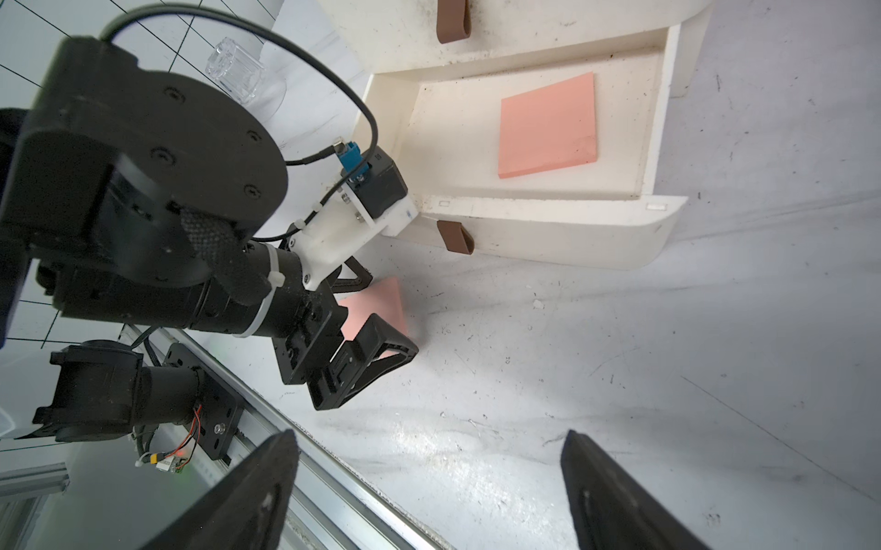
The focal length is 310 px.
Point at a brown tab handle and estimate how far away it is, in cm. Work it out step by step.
Location: (448, 29)
Opposite edges: (437, 21), (470, 21)
Span in the image = 470 - 437 = 33 px
Physical span ≈ 2.2 cm
Distance from the camera = focal length * physical span / span in the image = 310 * 2.2 / 33 = 20.7 cm
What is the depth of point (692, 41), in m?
0.197
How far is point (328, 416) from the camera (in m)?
0.309
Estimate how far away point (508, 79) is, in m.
0.322
